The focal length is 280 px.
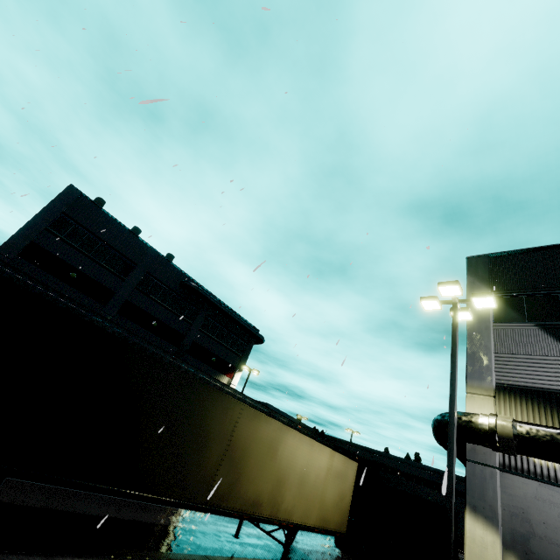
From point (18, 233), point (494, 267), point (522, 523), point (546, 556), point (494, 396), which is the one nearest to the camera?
point (546, 556)

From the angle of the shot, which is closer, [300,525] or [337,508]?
[300,525]

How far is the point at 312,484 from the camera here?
1005cm

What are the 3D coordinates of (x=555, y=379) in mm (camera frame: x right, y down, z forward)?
(10350, 3735, 10531)

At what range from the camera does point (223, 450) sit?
24.8 feet

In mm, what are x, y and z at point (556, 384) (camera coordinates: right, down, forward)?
(10283, 3895, 10430)

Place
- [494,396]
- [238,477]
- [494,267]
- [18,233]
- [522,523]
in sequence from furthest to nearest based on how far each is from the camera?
[18,233], [494,267], [494,396], [522,523], [238,477]

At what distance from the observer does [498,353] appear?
12.1 meters

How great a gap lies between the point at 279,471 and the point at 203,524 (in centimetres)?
419

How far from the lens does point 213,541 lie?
9125mm

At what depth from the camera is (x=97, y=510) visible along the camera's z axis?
7895 millimetres

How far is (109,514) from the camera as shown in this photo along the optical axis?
794cm

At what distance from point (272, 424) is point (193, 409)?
9.90ft

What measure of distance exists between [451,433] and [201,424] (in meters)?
7.37

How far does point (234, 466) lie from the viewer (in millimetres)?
7742

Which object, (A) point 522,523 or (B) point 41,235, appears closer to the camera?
(A) point 522,523

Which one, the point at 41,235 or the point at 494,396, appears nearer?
the point at 494,396

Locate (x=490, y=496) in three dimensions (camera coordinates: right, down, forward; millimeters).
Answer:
(7204, 7414, 9586)

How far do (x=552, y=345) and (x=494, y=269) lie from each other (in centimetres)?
452

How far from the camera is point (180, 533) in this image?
342 inches

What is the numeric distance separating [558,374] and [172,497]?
13.7 m

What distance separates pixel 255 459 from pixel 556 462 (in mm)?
9211

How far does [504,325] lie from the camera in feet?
41.3
